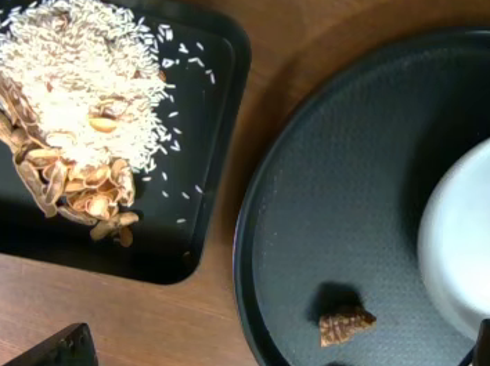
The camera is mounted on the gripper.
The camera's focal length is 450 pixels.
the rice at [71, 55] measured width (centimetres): 8.7
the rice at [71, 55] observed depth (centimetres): 29.9
